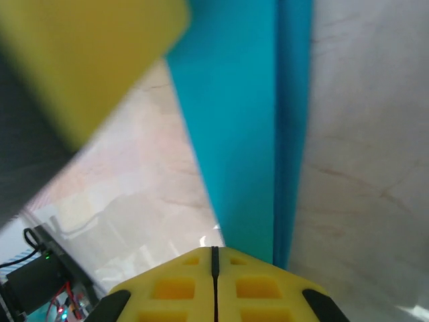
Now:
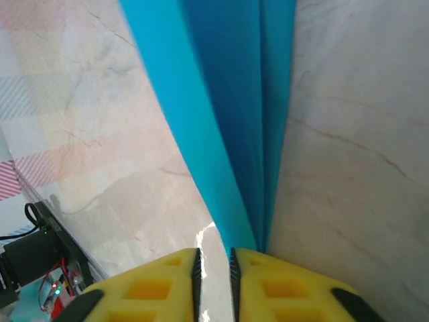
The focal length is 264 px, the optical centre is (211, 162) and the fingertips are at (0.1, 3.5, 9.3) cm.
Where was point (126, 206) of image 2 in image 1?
[127, 224]
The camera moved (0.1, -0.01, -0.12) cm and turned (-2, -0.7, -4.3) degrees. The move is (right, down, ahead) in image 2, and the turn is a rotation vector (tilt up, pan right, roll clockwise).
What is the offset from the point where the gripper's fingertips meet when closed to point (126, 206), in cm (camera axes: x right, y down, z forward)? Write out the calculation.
Same point in image 1: (127, 224)
Lens distortion: small
Without the rotation = (127, 224) rotated by (2, 0.7, 4.3) degrees = (127, 208)
Disparity in y = 208 - 206 = 2 px, too small to triangulate
Depth by eye: about 17.2 cm
Right of the camera = (x - centre x) * depth / focal length = (126 - 211) * 17.2 / 264 = -5.5 cm
Down from the camera = (y - centre y) * depth / focal length = (206 - 162) * 17.2 / 264 = 2.9 cm
Offset = (right, down, depth) - fingertips = (-5.5, 2.9, 17.2) - (0.1, 3.5, 9.3) = (-5.6, -0.6, 7.9) cm
If I closed now, would that point be between the fingertips? no
